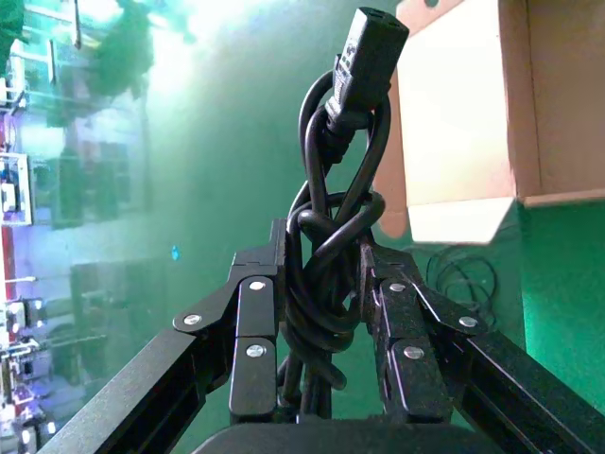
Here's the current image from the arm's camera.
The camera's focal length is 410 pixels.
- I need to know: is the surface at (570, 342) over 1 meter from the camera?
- no
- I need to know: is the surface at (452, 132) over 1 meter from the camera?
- no
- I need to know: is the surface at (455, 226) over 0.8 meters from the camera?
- no
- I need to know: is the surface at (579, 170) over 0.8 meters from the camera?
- no
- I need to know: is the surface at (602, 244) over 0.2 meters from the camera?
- yes
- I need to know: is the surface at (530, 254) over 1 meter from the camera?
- no
